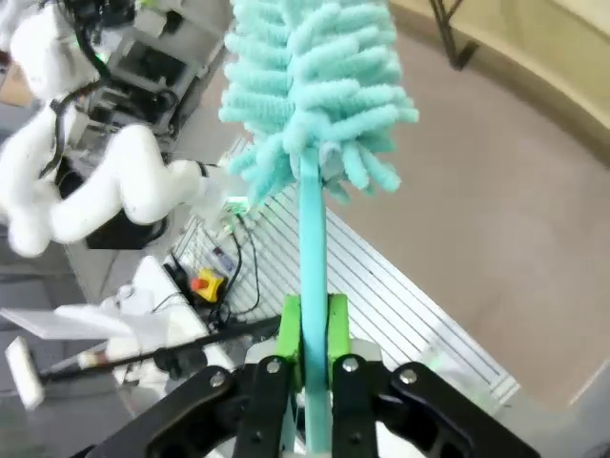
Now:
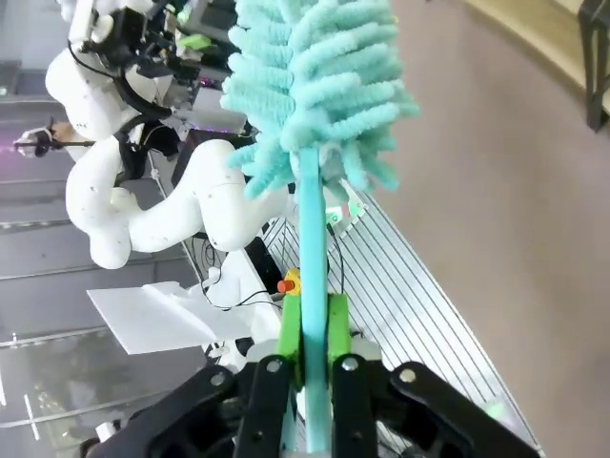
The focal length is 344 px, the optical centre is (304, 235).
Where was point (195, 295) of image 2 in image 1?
[108, 307]
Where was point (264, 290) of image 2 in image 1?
[179, 292]
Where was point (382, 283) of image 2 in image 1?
[294, 262]
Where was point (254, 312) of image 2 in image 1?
[169, 317]
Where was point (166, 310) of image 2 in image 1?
[80, 319]
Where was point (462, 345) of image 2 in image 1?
[382, 301]
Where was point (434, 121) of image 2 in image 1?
hidden
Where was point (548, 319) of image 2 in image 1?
[455, 227]
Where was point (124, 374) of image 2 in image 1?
[43, 437]
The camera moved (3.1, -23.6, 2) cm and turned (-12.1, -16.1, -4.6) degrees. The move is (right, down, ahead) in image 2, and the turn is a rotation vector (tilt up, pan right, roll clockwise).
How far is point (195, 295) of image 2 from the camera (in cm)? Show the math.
Same point in image 1: (108, 307)
Lens distortion: too large to triangulate
Estimated depth: about 112.9 cm
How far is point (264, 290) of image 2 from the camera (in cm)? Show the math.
Same point in image 1: (179, 292)
Lens distortion: too large to triangulate
Estimated depth: about 106.8 cm
